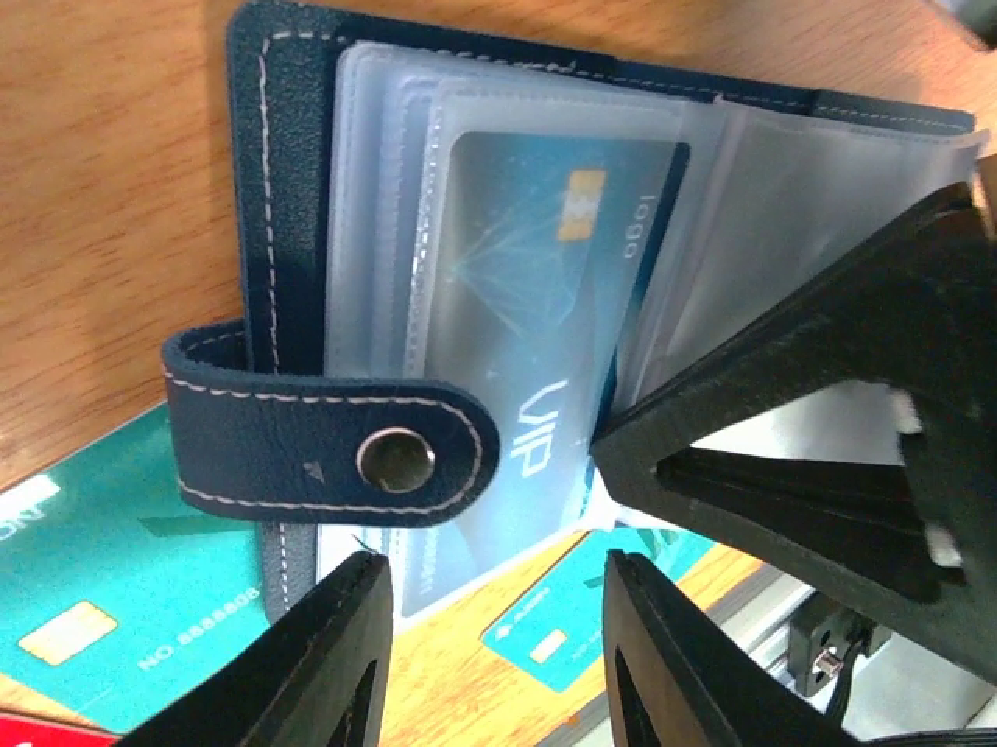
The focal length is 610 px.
Relative to the card holder seen at 271,434, the blue credit card seen at 549,634 in camera depth is farther.
Vertical direction in the photo, the card holder seen at 271,434 to the blue credit card seen at 549,634: down.
Horizontal move in the image needed to bring the blue credit card seen at 549,634 to the card holder seen at 271,434: left.
